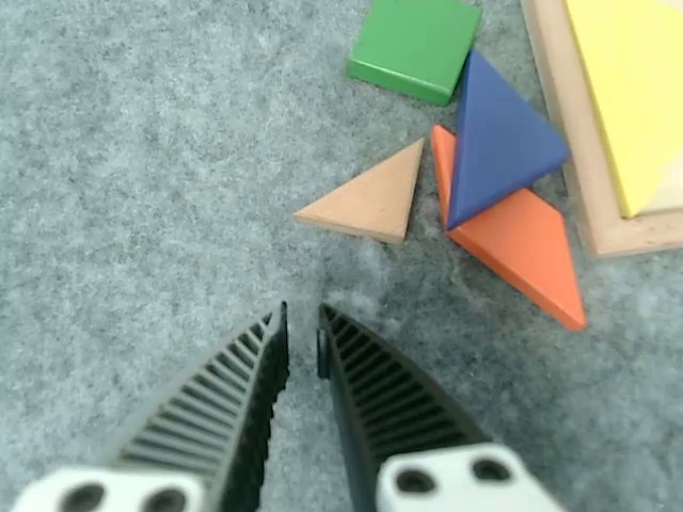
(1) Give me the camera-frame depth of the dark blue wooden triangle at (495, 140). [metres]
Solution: 0.146 metres.
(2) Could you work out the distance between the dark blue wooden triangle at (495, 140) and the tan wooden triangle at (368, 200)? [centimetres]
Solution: 4.2 centimetres.
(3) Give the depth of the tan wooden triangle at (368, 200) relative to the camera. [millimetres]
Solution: 147 millimetres.
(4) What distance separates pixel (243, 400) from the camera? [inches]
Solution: 3.7 inches.
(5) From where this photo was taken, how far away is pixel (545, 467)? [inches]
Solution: 5.4 inches.
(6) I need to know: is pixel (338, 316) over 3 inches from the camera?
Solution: Yes.
